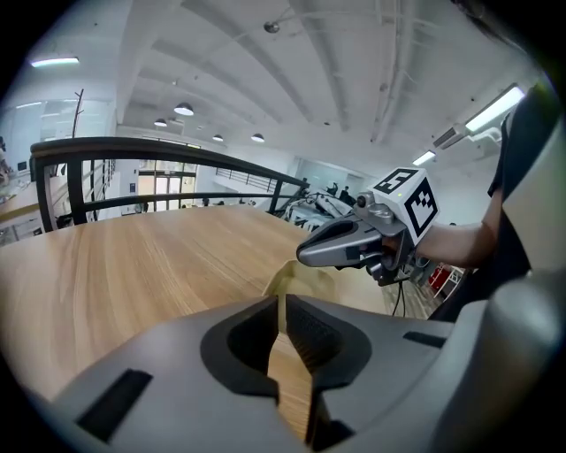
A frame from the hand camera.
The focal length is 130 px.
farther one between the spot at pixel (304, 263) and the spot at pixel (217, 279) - the spot at pixel (217, 279)
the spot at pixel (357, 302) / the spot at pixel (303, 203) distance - 124.8 cm
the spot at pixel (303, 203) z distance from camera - 144.5 cm
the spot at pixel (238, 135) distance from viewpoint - 577.0 cm
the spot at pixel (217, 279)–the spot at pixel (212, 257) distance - 7.2 cm
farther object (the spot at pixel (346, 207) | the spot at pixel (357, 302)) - the spot at pixel (346, 207)
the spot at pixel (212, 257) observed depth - 30.2 cm
